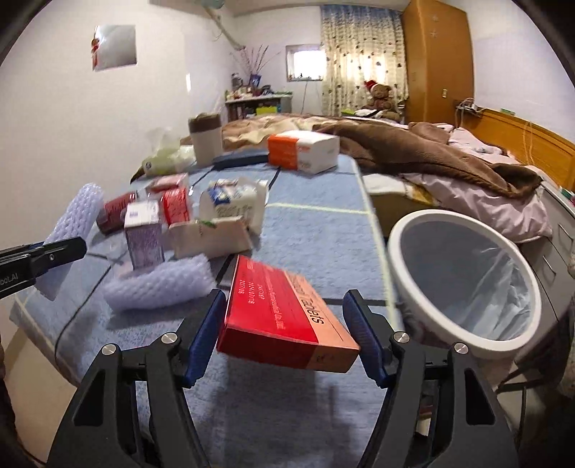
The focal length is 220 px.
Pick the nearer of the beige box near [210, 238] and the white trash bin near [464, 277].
beige box
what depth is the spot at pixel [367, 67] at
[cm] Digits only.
186.2
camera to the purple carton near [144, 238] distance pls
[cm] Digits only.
17.6
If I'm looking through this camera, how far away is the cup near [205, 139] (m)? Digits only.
0.478
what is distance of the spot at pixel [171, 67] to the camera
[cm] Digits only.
129.9
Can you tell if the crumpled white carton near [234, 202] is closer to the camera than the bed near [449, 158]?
Yes.
